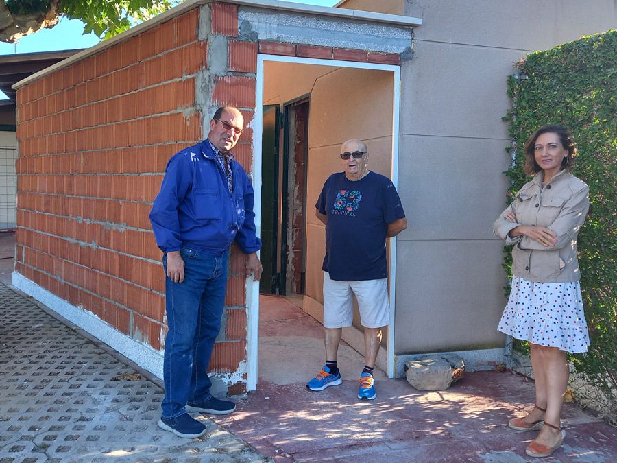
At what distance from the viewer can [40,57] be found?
8746mm

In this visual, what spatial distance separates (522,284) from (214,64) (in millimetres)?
2421

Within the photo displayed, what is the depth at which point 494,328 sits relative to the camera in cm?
484

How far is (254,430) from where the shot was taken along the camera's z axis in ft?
11.5

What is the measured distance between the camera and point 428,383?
4.29m

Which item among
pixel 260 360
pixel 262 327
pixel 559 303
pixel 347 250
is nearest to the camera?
pixel 559 303

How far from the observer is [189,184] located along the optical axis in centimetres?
332

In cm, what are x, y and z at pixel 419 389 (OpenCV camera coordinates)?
(83, 119, 432)

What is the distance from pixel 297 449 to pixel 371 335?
120 centimetres

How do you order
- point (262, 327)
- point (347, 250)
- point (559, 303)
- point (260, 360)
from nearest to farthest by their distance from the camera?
point (559, 303) < point (347, 250) < point (260, 360) < point (262, 327)

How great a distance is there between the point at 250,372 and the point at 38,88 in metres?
4.66

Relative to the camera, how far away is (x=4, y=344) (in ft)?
16.5

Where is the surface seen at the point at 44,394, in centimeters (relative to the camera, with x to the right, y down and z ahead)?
(-186, 114, 392)

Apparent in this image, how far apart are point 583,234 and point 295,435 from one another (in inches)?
90.5

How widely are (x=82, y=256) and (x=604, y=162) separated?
460 cm

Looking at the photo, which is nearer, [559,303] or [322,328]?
[559,303]

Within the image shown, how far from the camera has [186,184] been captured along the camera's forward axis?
3.29 meters

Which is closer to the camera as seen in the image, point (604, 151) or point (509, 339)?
point (604, 151)

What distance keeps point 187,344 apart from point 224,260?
0.56 metres

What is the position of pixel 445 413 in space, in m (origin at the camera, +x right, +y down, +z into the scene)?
(0.92, 1.23, 3.90)

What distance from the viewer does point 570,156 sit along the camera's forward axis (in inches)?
134

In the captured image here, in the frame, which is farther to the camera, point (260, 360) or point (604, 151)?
point (260, 360)

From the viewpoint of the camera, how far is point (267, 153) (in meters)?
7.12
